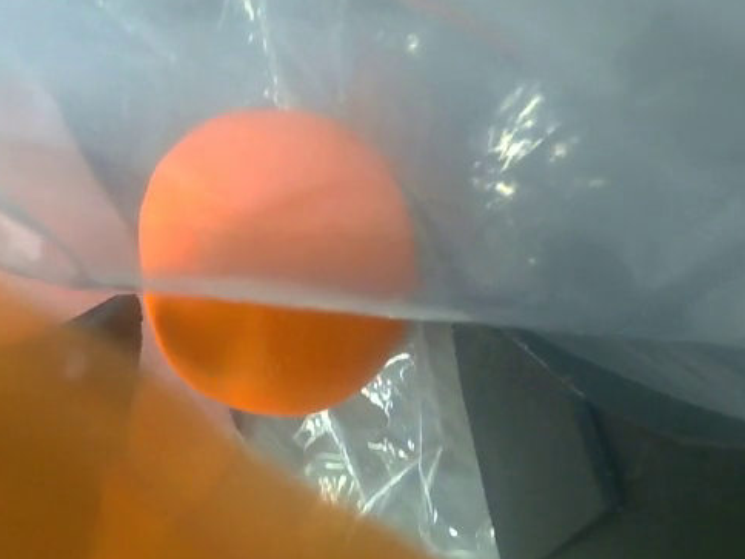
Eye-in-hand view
By how much, and which way, is the orange fake fruit located at (273, 276) off to the side of the gripper?
Answer: left: 4 millimeters
